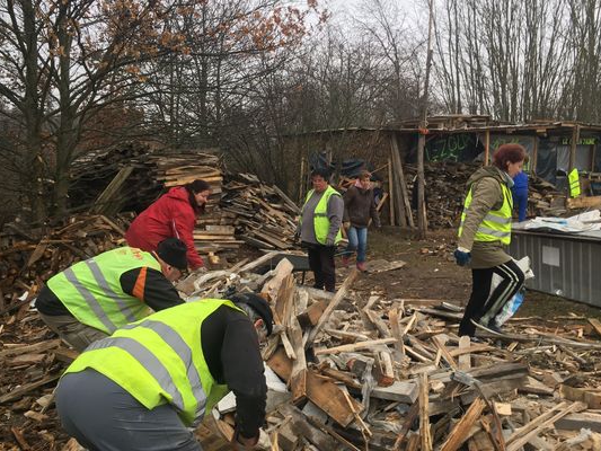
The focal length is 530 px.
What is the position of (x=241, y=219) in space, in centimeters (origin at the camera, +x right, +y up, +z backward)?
(-123, 13, -1115)

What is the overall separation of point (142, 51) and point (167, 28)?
1.98 feet

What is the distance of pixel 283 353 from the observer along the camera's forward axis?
4.07 metres

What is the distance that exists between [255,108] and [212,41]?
3808 mm

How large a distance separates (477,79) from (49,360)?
926 inches

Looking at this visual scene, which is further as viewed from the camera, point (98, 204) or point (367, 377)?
point (98, 204)

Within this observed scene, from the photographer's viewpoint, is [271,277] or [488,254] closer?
[488,254]

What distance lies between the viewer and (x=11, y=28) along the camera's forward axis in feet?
25.6

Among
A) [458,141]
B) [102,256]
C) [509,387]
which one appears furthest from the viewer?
[458,141]

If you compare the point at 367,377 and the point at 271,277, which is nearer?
the point at 367,377

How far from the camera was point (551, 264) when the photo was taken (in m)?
7.56

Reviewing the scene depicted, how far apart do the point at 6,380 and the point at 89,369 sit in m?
3.97

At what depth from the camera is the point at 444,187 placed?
50.5ft

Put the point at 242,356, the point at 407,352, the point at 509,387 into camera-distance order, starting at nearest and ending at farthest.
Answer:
the point at 242,356 → the point at 509,387 → the point at 407,352

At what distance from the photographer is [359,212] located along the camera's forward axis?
951 centimetres

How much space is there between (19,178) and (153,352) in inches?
313

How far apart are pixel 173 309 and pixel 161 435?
0.51m

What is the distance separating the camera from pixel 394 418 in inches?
142

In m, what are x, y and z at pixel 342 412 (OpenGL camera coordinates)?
(0.27, -1.19, -3.40)

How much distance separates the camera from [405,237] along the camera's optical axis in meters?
14.0

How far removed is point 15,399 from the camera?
475 cm

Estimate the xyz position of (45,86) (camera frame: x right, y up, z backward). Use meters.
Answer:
(-3.95, 2.16, -8.25)

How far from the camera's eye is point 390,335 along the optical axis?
5.00 m
